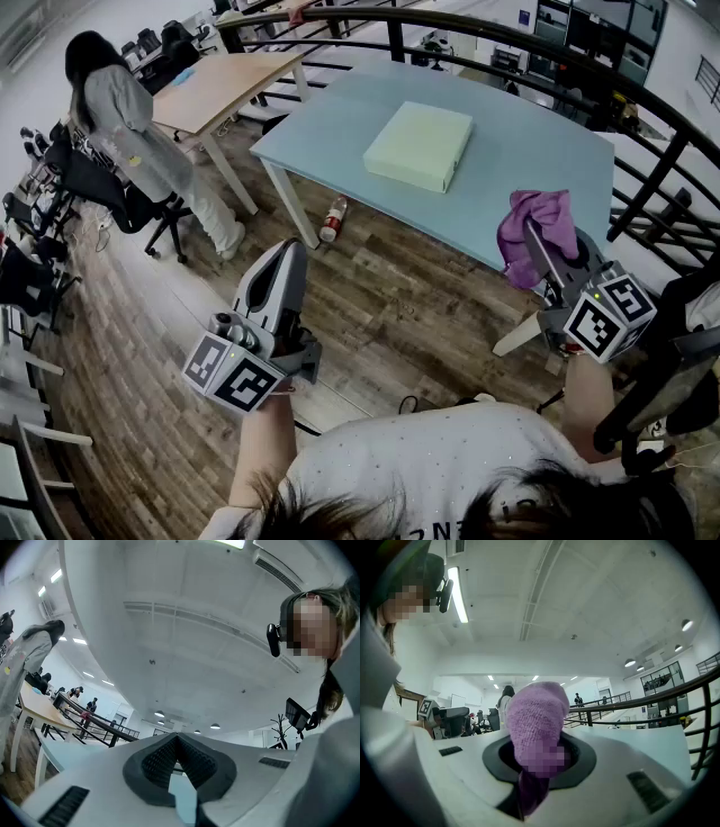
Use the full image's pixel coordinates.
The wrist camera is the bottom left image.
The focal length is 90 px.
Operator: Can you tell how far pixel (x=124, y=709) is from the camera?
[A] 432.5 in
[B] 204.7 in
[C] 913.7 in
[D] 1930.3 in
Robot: [B] 204.7 in
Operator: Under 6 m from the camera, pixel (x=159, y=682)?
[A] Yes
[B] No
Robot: [A] Yes
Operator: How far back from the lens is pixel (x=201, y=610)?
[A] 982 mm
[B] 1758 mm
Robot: [B] 1758 mm
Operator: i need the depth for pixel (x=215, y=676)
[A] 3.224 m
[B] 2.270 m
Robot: [A] 3.224 m
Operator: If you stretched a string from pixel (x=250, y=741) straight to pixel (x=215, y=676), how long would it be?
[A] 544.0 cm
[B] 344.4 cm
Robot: [B] 344.4 cm
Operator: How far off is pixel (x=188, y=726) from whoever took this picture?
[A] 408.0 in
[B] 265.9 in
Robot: [B] 265.9 in
